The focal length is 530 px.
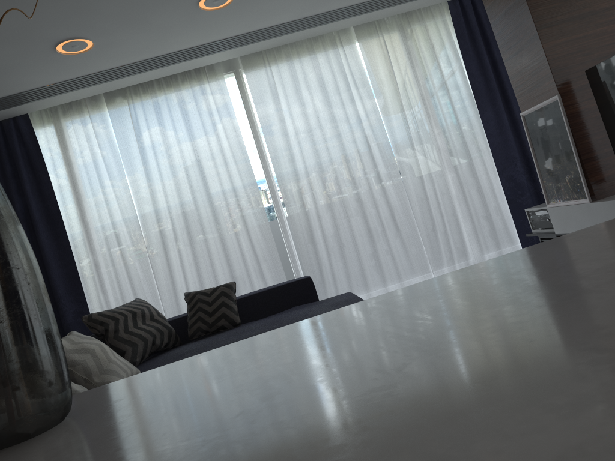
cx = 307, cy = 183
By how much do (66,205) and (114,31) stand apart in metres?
1.82

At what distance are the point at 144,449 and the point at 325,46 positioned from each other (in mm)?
4893

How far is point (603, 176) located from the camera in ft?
10.9

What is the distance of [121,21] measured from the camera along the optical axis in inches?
140

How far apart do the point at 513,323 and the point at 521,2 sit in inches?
140

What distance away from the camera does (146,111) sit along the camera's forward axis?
4.88m

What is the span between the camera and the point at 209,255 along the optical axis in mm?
4756

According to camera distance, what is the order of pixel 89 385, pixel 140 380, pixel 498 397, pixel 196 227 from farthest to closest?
pixel 196 227 → pixel 89 385 → pixel 140 380 → pixel 498 397

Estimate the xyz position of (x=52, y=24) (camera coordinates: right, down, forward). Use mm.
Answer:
(-1600, -994, 3330)

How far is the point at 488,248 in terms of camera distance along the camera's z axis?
4.95m

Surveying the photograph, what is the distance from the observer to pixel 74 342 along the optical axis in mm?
2808

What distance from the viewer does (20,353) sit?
5.59m

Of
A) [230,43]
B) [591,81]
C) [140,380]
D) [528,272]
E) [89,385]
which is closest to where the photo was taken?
[528,272]

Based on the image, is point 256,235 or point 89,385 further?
point 256,235

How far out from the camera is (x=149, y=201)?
4822 millimetres

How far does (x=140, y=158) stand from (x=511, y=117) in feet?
11.5

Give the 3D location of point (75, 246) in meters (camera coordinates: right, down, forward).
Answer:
(-2.05, 0.56, 4.67)

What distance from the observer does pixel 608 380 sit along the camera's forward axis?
246 millimetres

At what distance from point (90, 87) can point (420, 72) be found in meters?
3.00

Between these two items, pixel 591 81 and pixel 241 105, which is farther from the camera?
pixel 241 105

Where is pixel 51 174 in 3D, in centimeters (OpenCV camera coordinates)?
(-230, -7, 476)

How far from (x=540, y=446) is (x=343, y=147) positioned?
4.69 meters
